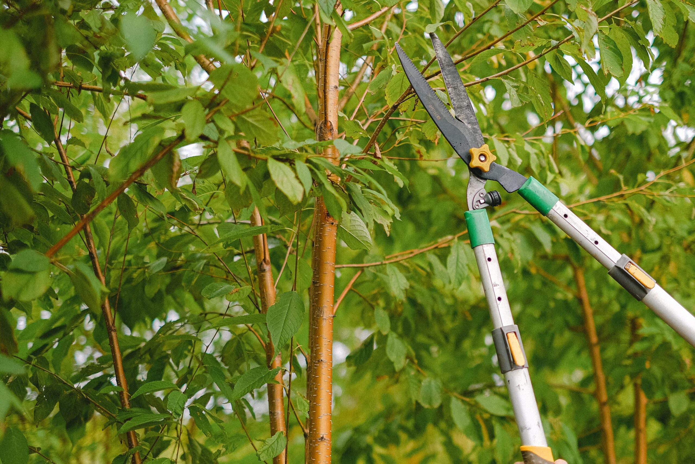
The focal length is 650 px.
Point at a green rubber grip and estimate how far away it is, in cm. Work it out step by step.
Pixel: (538, 196)
Opposite edges: (524, 183), (552, 208)
Size in the image = √((552 − 524)² + (208 − 183)²) = 38 px
Real size ≈ 6.4 cm
Depth = focal length × real size / size in the image = 650 × 6.4 / 38 = 109.5 cm
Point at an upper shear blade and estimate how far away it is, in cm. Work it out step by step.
Pixel: (438, 110)
Opposite edges: (395, 45), (469, 162)
Size in the image = √((469 − 395)² + (162 − 45)²) = 138 px
Real size ≈ 23.6 cm
Depth = focal length × real size / size in the image = 650 × 23.6 / 138 = 111.2 cm
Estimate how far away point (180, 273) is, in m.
1.421
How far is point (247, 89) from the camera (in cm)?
78.4
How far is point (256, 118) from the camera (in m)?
0.844
